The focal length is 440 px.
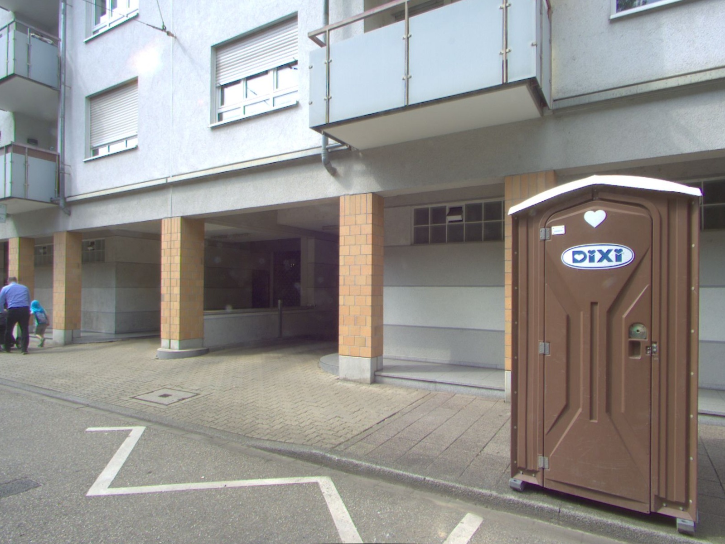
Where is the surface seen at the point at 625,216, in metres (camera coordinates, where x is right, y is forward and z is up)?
(1.71, 2.88, 0.34)

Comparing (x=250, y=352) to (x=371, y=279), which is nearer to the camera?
(x=371, y=279)

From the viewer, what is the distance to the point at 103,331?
501 inches

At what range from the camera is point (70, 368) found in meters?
8.22

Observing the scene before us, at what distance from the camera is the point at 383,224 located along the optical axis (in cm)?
704

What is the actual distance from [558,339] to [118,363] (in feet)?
26.9

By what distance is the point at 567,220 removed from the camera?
307 centimetres

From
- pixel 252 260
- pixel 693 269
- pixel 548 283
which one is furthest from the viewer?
pixel 252 260

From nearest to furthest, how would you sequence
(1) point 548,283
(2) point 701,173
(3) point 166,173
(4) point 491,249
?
(1) point 548,283 → (2) point 701,173 → (4) point 491,249 → (3) point 166,173

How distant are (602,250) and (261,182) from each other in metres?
6.17

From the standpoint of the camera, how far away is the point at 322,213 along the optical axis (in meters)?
10.9

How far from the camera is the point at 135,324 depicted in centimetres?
1299

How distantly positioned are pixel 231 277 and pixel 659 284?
14.9 m

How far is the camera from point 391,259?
806cm

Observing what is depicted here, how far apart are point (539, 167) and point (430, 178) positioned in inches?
57.3

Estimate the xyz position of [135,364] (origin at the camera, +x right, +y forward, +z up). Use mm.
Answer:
(-4259, 8341, -1674)

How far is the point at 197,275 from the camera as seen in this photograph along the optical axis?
9435mm

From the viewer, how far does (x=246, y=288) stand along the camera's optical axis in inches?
659

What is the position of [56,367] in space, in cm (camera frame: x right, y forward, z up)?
(-573, 834, -173)

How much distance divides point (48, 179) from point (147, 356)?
5.65 meters

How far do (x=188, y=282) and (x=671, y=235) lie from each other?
852cm

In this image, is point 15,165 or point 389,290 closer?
point 389,290
